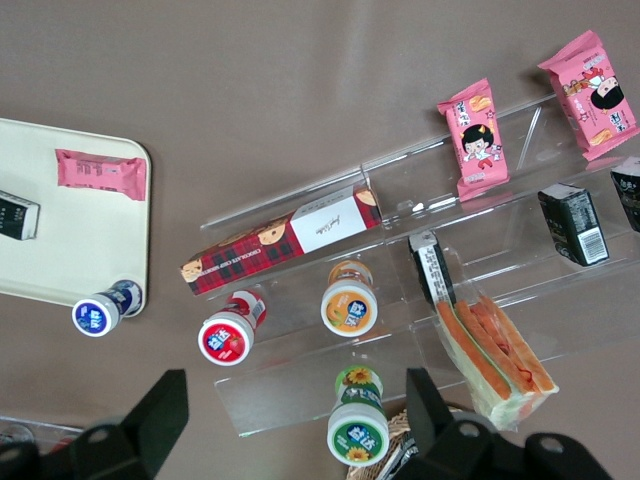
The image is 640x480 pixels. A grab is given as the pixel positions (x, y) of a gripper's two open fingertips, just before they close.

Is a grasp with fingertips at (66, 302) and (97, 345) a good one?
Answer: No

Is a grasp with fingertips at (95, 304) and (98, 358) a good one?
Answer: No

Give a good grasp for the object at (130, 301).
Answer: [[90, 286], [123, 329]]

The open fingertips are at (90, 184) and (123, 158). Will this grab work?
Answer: No

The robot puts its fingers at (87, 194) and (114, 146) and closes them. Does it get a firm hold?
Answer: Yes

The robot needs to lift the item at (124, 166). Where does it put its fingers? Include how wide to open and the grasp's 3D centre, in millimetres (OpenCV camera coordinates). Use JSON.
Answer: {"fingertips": [[103, 193], [109, 148]], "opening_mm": 65, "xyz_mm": [-303, -96, 531]}

